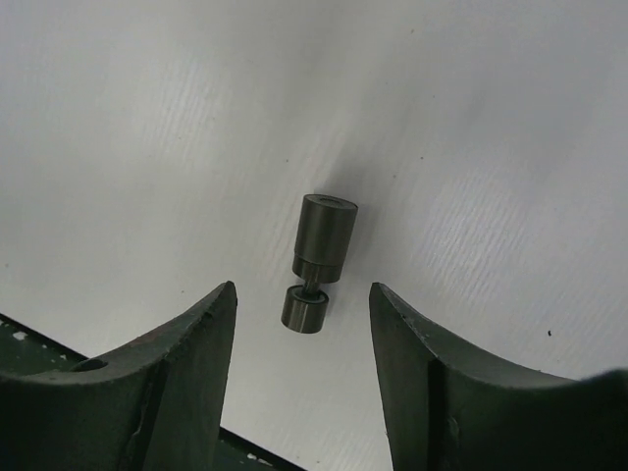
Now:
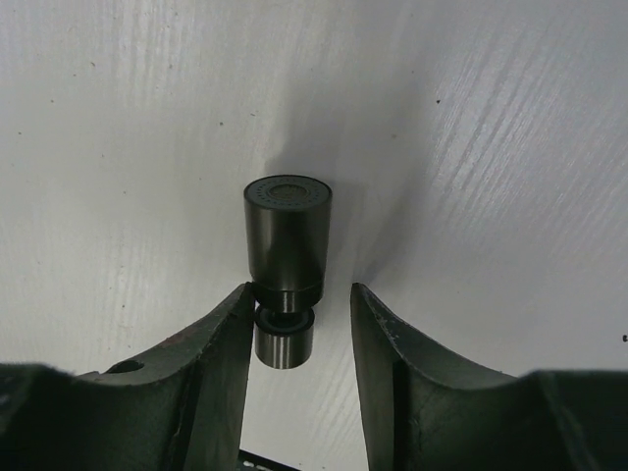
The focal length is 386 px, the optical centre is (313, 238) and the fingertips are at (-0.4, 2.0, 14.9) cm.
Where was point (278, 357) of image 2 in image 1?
[300, 319]
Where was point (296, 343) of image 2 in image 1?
[314, 313]
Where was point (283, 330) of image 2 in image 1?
[306, 300]
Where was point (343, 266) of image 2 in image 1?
[356, 267]
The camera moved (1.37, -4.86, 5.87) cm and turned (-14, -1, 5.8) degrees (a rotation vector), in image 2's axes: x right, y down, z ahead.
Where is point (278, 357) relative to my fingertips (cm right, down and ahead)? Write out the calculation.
Match in image 1: (300, 319)
Lens distortion: small
Corrected for the turn = (300, 319) rotated by (14, 1, -5.8) degrees = (310, 224)
Parallax in y = 224 - 357 = -133 px
Pixels from centre = 224 - 238 = -14 px
Depth = (focal length * move down - pixels from centre * move ahead) / parallax = (386 * (-4.86) - (-14) * 5.87) / (-133) = (-1875.96 - (-82.18)) / (-133) = -1793.78 / (-133) = 13.5 cm
Right of the camera = (x - centre x) * depth / focal length = (278 - 313) * 13.5 / 386 = -1.2 cm
Down from the camera = (y - centre y) * depth / focal length = (357 - 238) * 13.5 / 386 = 4.2 cm
From the fingertips = (right, down, depth) - fingertips = (-1.2, 4.2, 13.5) - (-0.4, 2.0, 14.9) = (-0.8, 2.2, -1.4) cm
Between the fingers? maybe
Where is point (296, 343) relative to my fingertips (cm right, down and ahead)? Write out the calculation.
Match in image 1: (314, 313)
Lens distortion: small
Corrected for the turn = (314, 313) rotated by (14, 1, -5.8) degrees = (323, 217)
Parallax in y = 217 - 343 = -126 px
Pixels from centre = 217 - 238 = -21 px
Depth = (focal length * move down - pixels from centre * move ahead) / parallax = (386 * (-4.86) - (-21) * 5.87) / (-126) = (-1875.96 - (-123.27)) / (-126) = -1752.69 / (-126) = 13.9 cm
Right of the camera = (x - centre x) * depth / focal length = (296 - 313) * 13.9 / 386 = -0.6 cm
Down from the camera = (y - centre y) * depth / focal length = (343 - 238) * 13.9 / 386 = 3.8 cm
From the fingertips = (right, down, depth) - fingertips = (-0.6, 3.8, 13.9) - (-0.4, 2.0, 14.9) = (-0.2, 1.8, -1.0) cm
Between the fingers? yes
